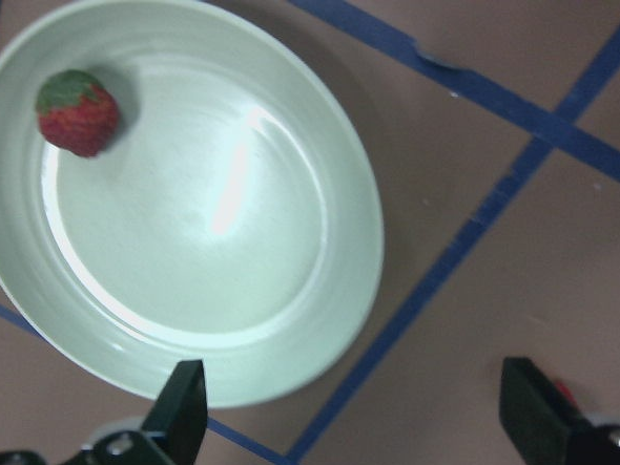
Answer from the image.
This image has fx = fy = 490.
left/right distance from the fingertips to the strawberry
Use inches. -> Left: 4.2in.
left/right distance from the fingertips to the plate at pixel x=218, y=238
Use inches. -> Left: 2.3in.
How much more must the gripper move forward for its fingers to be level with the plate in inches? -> Approx. 3.1in.
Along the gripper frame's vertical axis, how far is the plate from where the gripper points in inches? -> Up: 1.1in.
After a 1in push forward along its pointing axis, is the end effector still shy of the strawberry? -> Yep.
